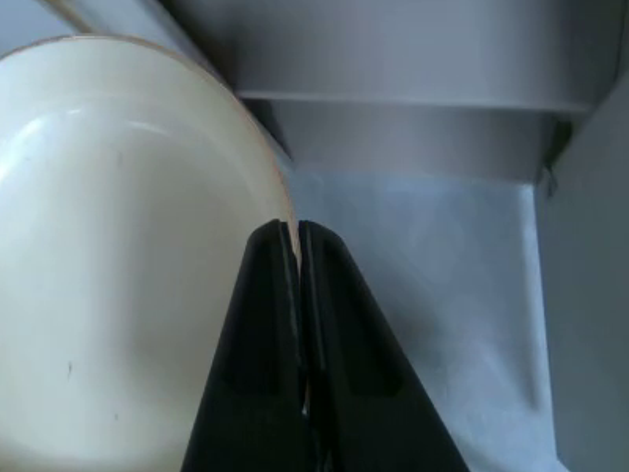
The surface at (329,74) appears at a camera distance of 24.0 inches.
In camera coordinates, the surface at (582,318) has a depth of 23.3 inches.
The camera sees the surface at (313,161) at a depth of 34.3 inches.
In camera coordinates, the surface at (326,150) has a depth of 34.2 inches.
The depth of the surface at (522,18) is 22.3 inches.
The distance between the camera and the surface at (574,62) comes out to 21.5 inches.
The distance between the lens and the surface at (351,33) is 24.0 inches.
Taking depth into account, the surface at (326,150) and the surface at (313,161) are 1.1 inches apart.
